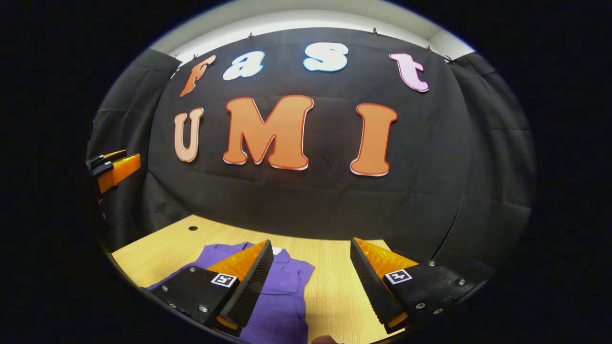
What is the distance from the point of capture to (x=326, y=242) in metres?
0.661

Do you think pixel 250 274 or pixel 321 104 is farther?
pixel 321 104

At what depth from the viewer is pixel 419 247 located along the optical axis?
24.03 inches

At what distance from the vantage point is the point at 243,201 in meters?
0.642

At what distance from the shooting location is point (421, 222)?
22.81 inches

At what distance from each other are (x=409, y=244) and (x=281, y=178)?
30.94 inches

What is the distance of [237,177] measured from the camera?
608mm

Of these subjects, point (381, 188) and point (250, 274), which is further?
point (381, 188)

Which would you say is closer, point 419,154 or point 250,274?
point 250,274

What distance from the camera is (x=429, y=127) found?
1.548 feet

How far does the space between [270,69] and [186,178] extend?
2.403 ft

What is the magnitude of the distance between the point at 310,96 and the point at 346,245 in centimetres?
73.2

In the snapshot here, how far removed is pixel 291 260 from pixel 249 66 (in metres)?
0.954

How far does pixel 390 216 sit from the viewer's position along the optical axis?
601 mm

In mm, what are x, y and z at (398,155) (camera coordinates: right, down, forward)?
(355, -90, 520)

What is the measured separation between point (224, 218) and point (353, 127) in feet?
2.522

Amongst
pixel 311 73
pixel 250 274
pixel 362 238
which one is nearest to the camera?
pixel 250 274

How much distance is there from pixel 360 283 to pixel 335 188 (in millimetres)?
414

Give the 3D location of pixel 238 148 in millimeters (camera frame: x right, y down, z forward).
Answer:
(-273, -127, 561)

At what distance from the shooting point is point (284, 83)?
0.483 m

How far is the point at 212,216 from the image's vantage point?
2.275 ft

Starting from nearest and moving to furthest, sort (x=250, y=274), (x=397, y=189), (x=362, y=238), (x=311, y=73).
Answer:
(x=250, y=274) → (x=311, y=73) → (x=397, y=189) → (x=362, y=238)

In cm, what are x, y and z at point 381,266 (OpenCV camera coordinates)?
(5.4, 7.5, 8.3)
